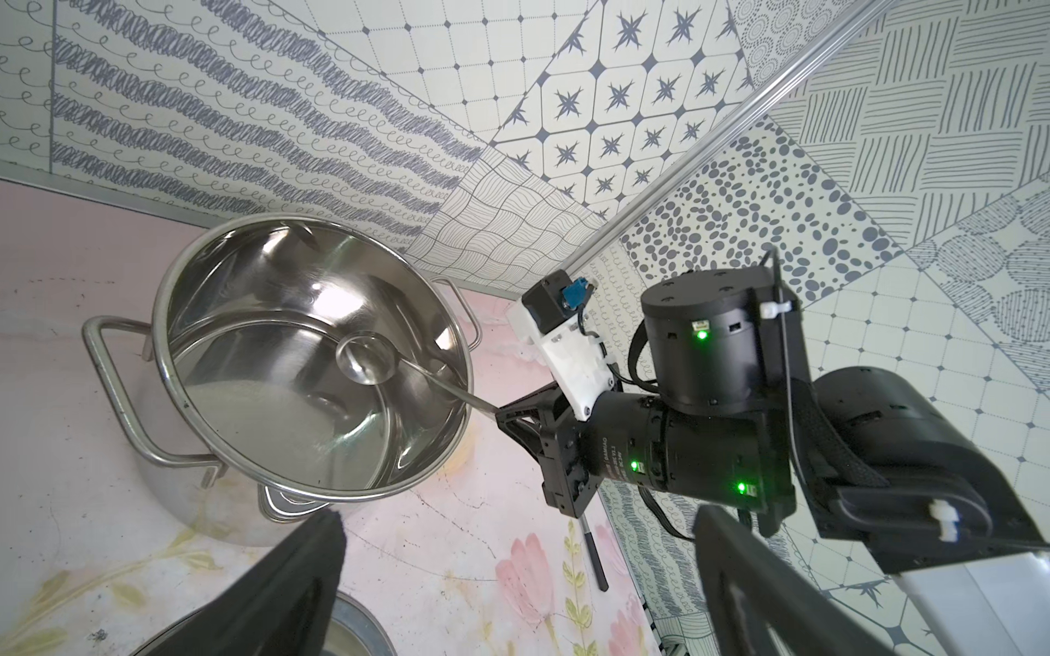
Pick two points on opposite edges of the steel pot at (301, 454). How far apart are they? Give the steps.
Real size: about 23.6 cm
Edge pixels: (233, 220), (354, 502)
Size in pixels = sqrt((354 - 233)^2 + (502 - 220)^2) = 307 px
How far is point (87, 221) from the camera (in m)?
0.381
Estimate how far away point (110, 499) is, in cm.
29.4
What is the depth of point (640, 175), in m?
0.755
